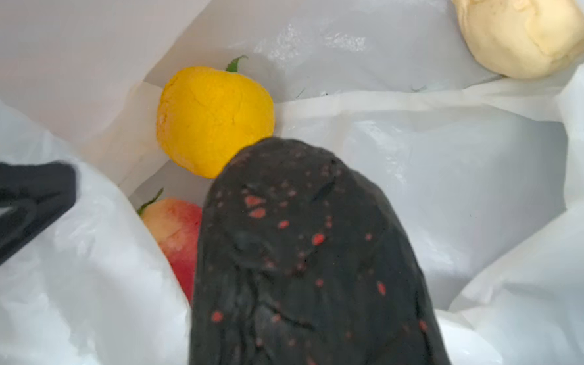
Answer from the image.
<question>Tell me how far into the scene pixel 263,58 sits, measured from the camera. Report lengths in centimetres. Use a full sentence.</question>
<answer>Relative to the camera, pixel 263,58 sits at a depth of 29.4 cm.</answer>
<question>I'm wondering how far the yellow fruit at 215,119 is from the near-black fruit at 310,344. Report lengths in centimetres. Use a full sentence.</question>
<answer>A string stretched from the near-black fruit at 310,344 to the yellow fruit at 215,119 would measure 18.3 cm.</answer>
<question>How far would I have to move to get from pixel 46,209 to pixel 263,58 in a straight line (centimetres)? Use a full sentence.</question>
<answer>The distance separating pixel 46,209 and pixel 263,58 is roughly 18.0 cm.</answer>
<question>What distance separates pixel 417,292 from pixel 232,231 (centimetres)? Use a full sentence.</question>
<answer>The 3D distance between pixel 417,292 and pixel 232,231 comes to 3.5 cm.</answer>
